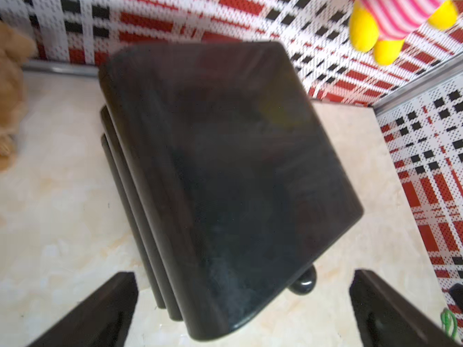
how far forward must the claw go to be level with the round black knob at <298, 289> 6.1 centimeters
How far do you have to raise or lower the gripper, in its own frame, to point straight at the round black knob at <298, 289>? down 9.5 centimeters
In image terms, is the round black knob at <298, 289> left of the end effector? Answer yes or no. no
